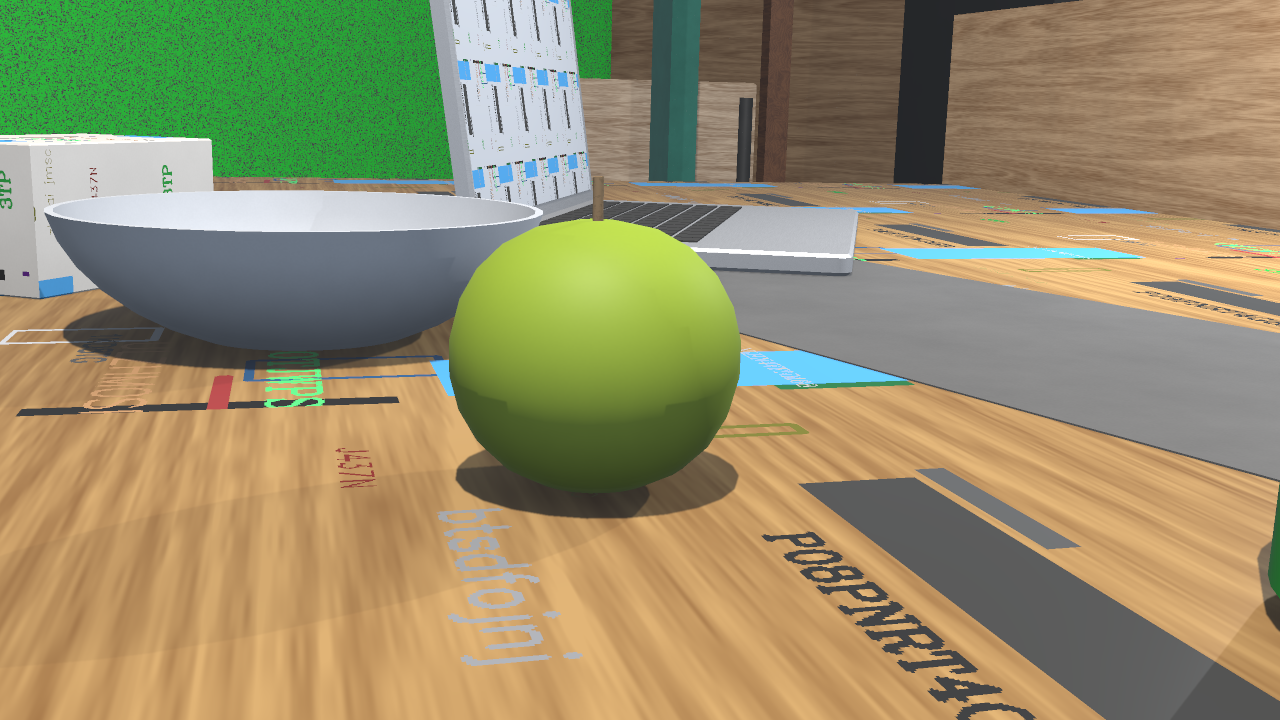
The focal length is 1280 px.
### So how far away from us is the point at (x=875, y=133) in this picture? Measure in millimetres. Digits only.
3151

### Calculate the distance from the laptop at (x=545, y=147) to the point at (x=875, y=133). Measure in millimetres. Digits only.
2383

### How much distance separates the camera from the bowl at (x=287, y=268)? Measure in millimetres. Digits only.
408

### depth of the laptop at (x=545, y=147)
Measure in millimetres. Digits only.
893

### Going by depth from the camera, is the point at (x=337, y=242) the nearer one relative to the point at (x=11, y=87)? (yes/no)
Yes.

